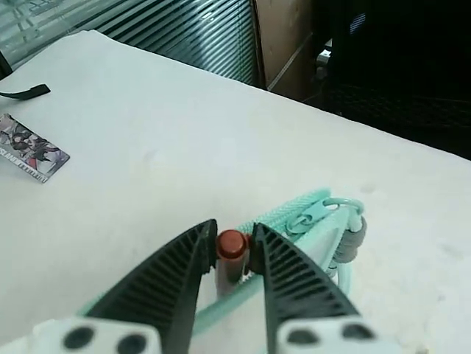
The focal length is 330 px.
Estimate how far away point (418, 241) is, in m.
0.373
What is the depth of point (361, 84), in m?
0.747
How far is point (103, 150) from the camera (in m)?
0.482
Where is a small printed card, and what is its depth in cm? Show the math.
Pixel: (29, 153)
Edge pixels: (15, 165), (36, 134)
Size in pixels = sqrt((36 - 15)^2 + (165 - 134)^2) = 37 px
True size ≈ 5.1 cm
Depth = focal length * true size / size in pixels = 330 * 5.1 / 37 = 45.5 cm
